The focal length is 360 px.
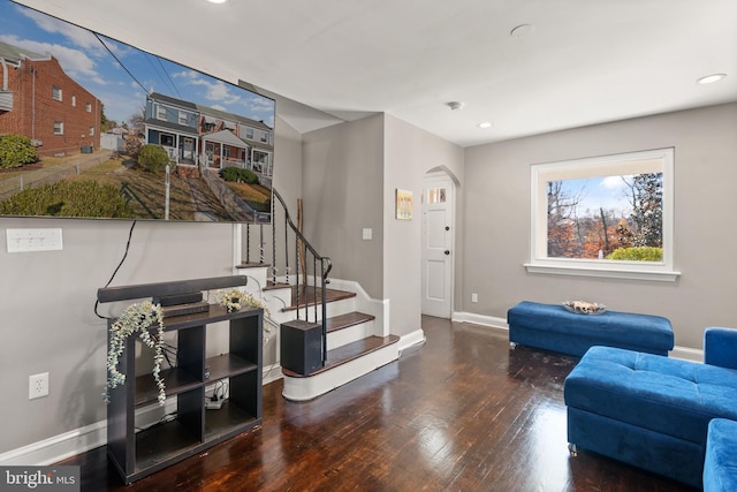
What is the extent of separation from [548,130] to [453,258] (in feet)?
6.78

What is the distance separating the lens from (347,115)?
3850 mm

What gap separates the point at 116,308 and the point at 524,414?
2.82 m

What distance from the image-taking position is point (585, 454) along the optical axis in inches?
82.7

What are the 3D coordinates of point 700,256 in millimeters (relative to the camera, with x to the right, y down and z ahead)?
(3275, 102, 3510)

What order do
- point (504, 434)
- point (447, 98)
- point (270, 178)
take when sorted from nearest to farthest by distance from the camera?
point (504, 434), point (270, 178), point (447, 98)

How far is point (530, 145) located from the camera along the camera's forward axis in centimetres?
455

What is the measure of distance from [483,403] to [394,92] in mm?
2703

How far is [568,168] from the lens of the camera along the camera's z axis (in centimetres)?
434

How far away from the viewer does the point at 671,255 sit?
366 cm

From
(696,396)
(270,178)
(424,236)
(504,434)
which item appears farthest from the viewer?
(424,236)

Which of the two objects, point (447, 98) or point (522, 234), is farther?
point (522, 234)

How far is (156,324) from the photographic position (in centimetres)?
193

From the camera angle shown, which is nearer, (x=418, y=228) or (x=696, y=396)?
(x=696, y=396)

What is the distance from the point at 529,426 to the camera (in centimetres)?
238

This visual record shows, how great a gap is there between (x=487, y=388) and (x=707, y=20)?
285 cm

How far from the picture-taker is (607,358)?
7.88 feet

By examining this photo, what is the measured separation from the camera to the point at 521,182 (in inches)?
182

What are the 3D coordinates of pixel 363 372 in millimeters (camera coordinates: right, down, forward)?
(-47, 1158, 3256)

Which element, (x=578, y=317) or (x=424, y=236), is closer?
(x=578, y=317)

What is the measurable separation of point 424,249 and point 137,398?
4.33 metres

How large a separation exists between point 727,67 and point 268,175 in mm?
3594

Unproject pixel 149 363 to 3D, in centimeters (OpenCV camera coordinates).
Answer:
(-142, 76, 231)
